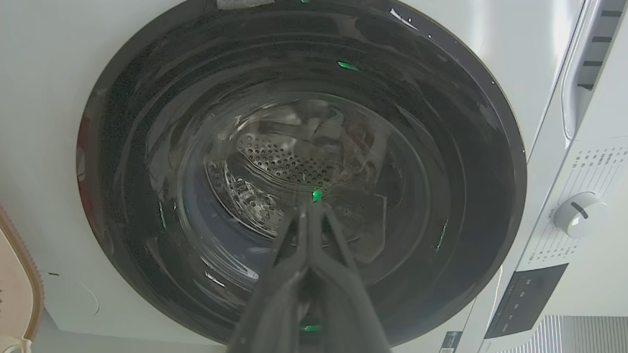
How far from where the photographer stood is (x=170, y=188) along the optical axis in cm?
43.2

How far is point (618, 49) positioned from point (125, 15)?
1.568ft

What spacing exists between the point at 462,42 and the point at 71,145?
0.449 meters

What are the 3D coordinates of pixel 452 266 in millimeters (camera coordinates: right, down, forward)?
(172, 112, 434)

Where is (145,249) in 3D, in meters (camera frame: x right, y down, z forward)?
(-0.219, 0.095, 0.455)

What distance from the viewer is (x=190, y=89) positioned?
13.96 inches

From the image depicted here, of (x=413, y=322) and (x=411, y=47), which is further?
(x=413, y=322)

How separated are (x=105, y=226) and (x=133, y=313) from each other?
9.77 inches

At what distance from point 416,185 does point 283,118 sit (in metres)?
0.175

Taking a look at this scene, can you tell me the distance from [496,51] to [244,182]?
32.9 centimetres

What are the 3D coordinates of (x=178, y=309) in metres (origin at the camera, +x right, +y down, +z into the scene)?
(-0.196, 0.192, 0.503)

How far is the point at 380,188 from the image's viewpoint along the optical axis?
451mm

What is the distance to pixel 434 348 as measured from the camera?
0.597 meters

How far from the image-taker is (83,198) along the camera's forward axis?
0.413 meters

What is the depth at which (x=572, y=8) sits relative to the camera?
31.7 centimetres

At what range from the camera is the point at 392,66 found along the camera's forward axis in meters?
0.329

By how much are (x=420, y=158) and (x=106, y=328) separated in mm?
631

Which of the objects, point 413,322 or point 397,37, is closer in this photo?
point 397,37

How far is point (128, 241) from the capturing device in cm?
44.5

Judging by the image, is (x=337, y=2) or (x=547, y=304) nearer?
(x=337, y=2)

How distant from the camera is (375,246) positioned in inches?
19.23
